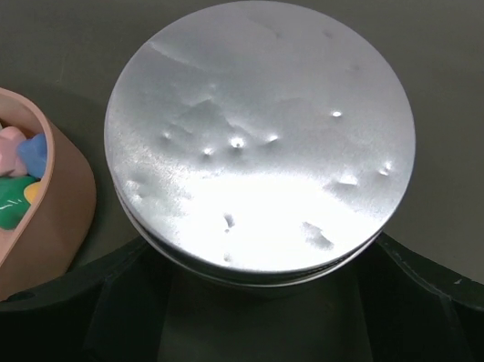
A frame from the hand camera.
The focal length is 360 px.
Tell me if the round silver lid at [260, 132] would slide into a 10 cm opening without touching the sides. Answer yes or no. Yes
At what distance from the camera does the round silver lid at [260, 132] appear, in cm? 9.2
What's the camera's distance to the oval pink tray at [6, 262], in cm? 11.1
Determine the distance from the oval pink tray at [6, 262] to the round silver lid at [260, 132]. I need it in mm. 90
